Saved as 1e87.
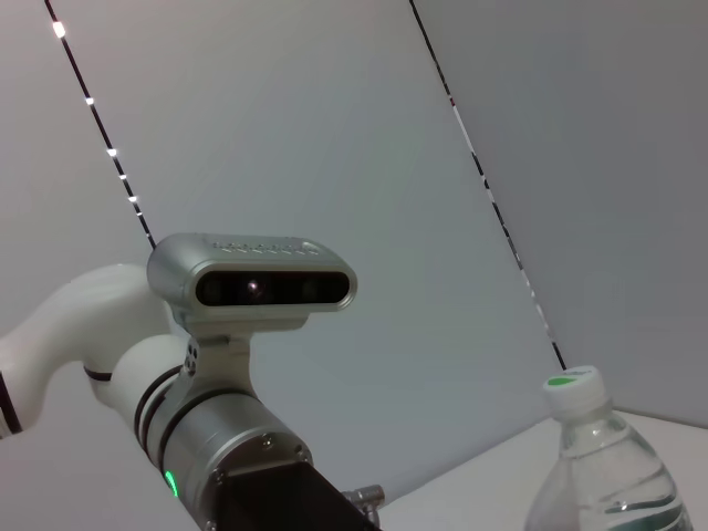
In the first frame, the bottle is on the right.
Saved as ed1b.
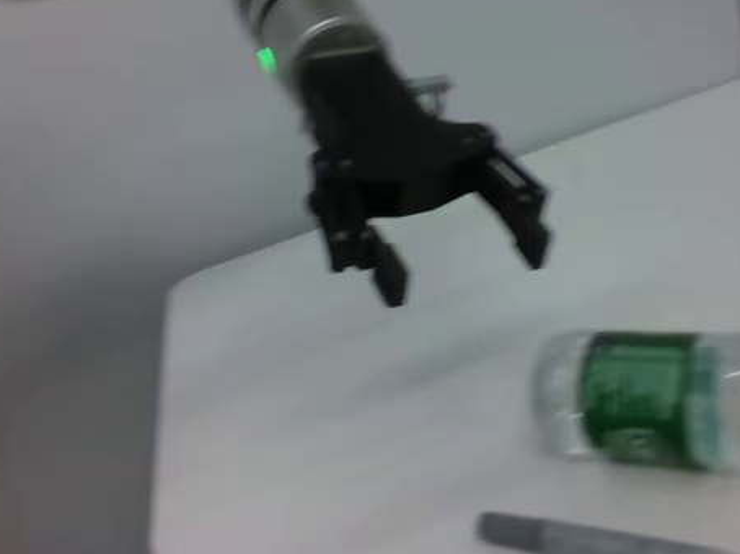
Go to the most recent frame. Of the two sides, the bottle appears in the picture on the right.
